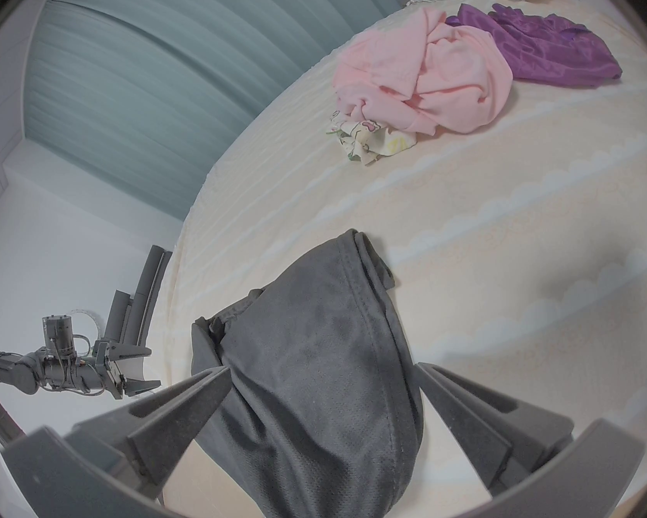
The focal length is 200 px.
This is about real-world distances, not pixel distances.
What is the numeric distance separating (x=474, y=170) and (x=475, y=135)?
0.05 metres

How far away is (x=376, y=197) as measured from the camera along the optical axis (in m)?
0.19

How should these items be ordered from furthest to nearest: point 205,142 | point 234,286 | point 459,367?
point 205,142, point 234,286, point 459,367

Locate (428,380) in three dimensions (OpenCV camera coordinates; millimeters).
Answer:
(47, 53, 74)

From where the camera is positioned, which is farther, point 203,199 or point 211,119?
point 211,119

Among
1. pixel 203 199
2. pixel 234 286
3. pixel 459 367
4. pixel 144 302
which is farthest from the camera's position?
pixel 144 302

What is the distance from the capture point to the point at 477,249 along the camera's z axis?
4.58 inches

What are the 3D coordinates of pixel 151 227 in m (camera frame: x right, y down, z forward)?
(-2.030, -0.402, 1.903)

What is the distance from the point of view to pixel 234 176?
62.6cm

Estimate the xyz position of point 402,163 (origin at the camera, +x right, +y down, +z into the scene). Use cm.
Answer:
(8.0, -9.8, 18.7)

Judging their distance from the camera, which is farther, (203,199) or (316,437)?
(203,199)

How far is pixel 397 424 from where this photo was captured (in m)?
0.09

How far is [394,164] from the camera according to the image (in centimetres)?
19.2

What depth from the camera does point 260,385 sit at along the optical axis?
0.16 m

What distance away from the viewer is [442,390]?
0.208 ft

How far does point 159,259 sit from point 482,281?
8.855ft

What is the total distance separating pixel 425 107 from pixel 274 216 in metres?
0.25

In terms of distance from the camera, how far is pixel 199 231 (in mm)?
665

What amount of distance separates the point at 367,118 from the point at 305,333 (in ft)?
0.71

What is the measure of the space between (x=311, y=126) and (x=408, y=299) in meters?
0.40

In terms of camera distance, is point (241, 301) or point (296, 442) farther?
point (241, 301)

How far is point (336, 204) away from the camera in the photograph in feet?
0.73

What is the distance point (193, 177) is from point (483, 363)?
7.642 ft
